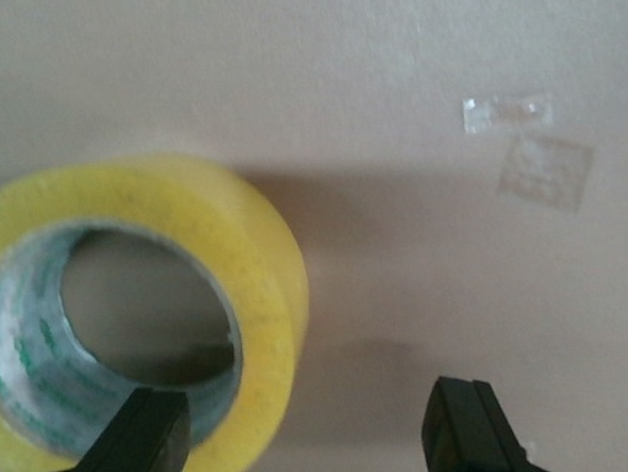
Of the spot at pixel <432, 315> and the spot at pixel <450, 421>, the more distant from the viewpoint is the spot at pixel <432, 315>.
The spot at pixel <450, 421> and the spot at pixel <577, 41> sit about 13 cm from each other.
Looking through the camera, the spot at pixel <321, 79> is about 19 cm away.
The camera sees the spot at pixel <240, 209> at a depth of 16 cm.
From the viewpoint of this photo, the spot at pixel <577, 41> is 18 cm away.
